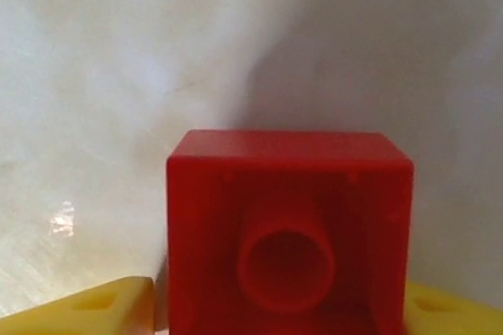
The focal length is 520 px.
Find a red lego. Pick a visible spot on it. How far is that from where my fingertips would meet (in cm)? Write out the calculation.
Where the fingertips would meet: at (265, 303), depth ≈ 9.4 cm
Red lego: at (288, 222), depth ≈ 6.6 cm
Ahead = object depth − fingertip depth = 6.6 − 9.4 = -2.8 cm
Right of the fingertips ≈ 0.3 cm
Down from the fingertips ≈ -2.0 cm
Total distance = √(ahead² + right² + down²) = √((-2.8)² + 0.3² + (-2.0)²) = 3.5 cm
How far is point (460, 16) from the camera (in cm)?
8.5
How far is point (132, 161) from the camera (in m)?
0.090
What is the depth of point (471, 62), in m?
0.086
